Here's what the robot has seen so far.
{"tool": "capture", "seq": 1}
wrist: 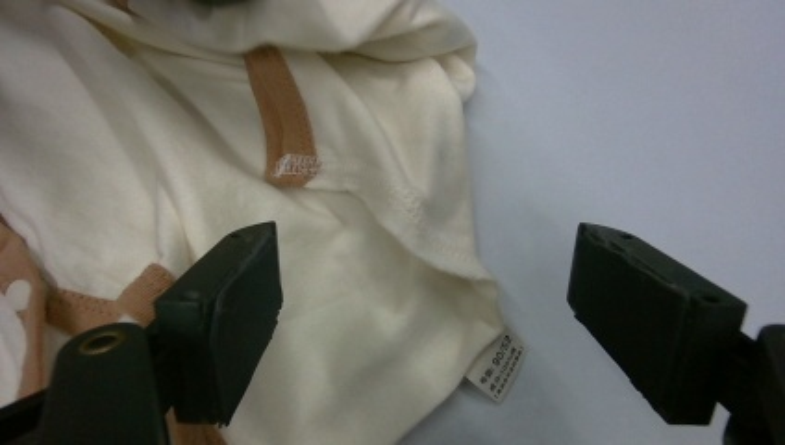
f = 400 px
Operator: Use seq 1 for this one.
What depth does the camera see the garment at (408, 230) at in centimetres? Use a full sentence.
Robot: The garment at (408, 230) appears at a camera distance of 10.3 cm.
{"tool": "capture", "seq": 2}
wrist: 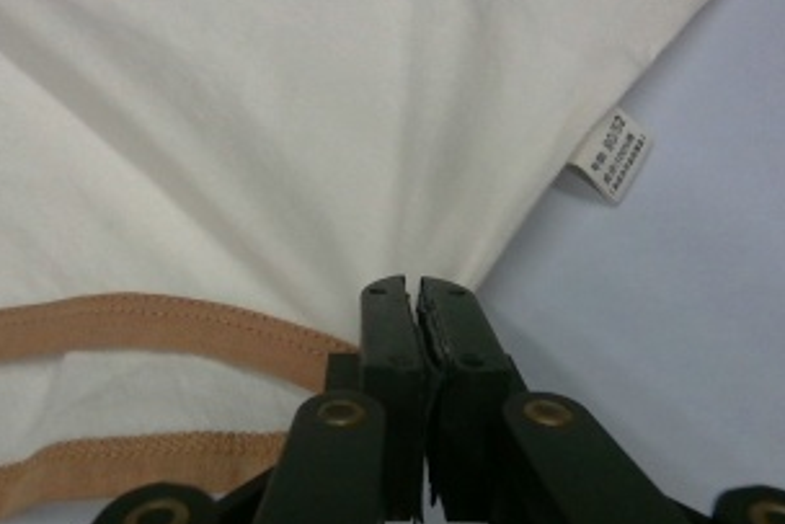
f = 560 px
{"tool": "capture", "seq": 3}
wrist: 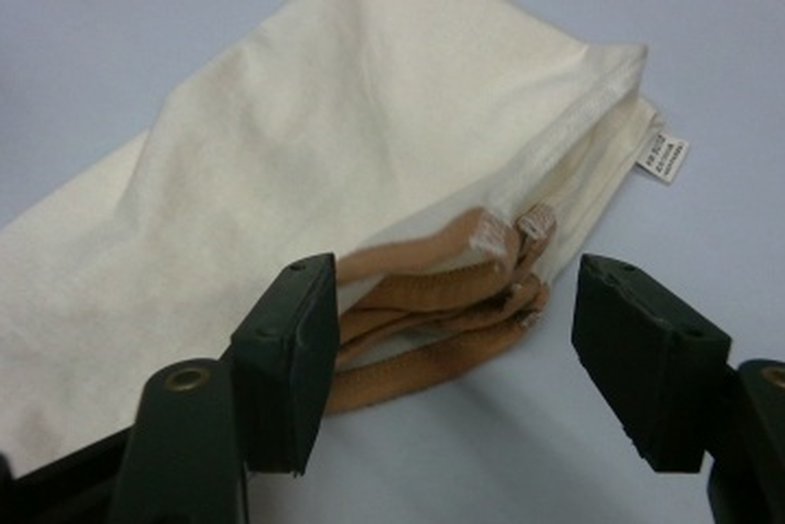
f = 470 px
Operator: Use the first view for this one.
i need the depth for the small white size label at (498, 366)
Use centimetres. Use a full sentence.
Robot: From the lens, the small white size label at (498, 366) is about 11.9 cm away.
